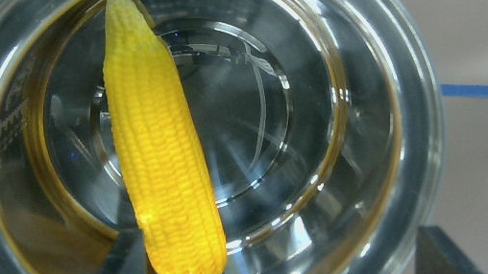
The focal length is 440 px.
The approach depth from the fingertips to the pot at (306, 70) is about 5 inches.
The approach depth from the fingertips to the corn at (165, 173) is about 3 inches.
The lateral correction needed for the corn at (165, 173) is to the left.
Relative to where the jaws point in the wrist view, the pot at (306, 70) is 2 inches up.
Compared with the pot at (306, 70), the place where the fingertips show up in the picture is lower.
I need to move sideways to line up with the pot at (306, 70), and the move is 1 inch to the right.
